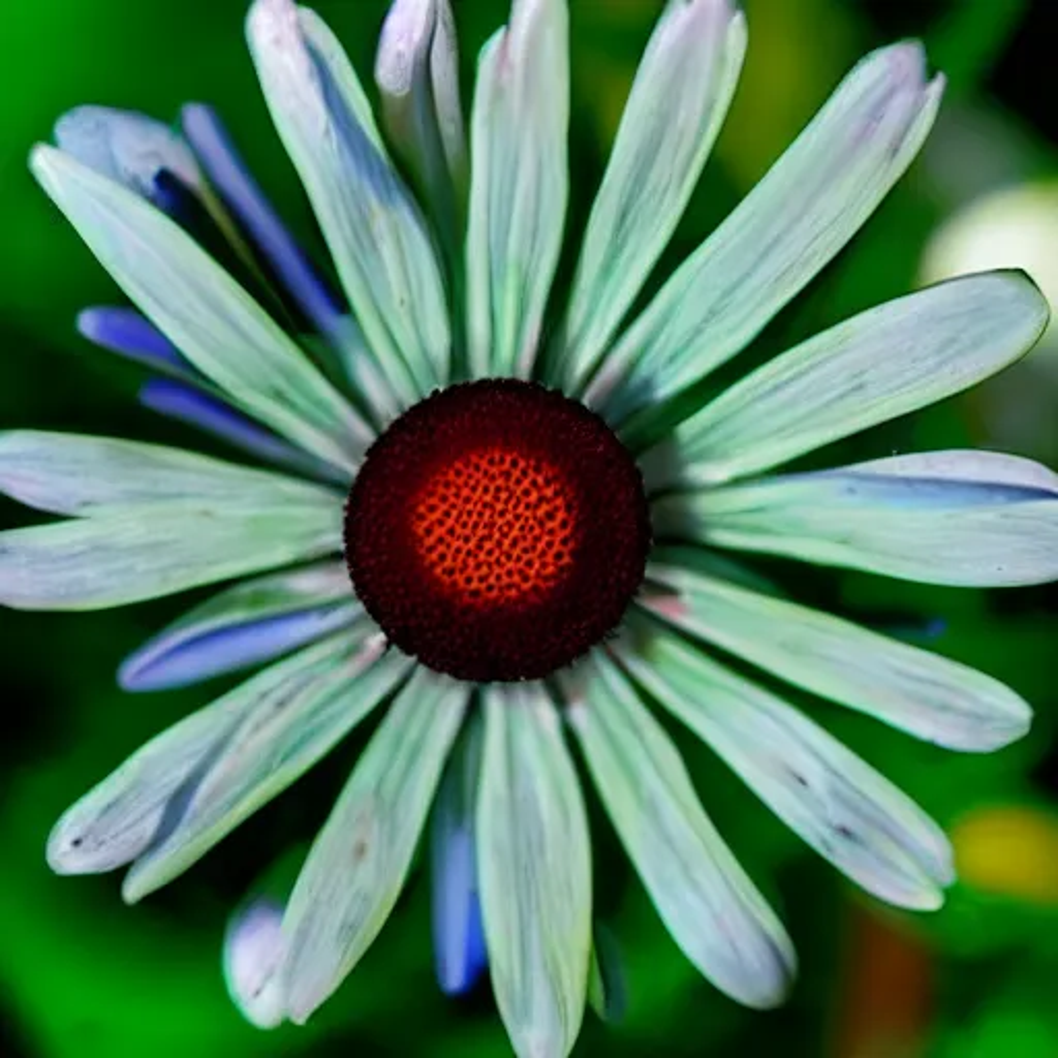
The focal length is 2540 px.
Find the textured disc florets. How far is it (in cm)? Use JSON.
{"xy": [496, 532], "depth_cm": 16.3}
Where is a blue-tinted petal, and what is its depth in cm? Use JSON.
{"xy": [457, 875], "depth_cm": 17.3}
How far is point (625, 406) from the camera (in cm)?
16.9
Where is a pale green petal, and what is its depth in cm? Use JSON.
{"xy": [842, 658], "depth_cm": 16.7}
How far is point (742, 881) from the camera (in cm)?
16.9
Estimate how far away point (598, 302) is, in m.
0.168
